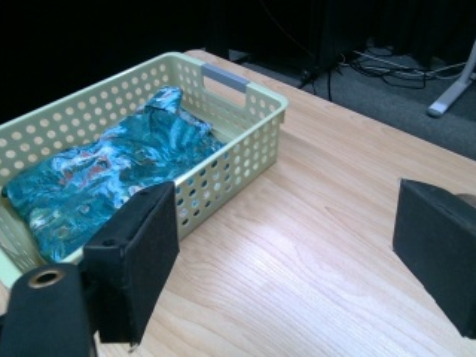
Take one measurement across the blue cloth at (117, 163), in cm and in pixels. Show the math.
True size ≈ 22.9 cm
Edges: (29, 223), (191, 115)
Apparent size = √((191 - 29)² + (223 - 115)²) = 195 px
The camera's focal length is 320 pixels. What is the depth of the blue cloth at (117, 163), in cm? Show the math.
Depth = focal length × true size / apparent size = 320 × 22.9 / 195 = 37.6 cm
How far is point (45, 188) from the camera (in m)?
0.36
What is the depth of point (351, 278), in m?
0.30
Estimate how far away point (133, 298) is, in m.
0.07
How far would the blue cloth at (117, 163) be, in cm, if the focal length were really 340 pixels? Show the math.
Depth = focal length × true size / apparent size = 340 × 22.9 / 195 = 39.9 cm
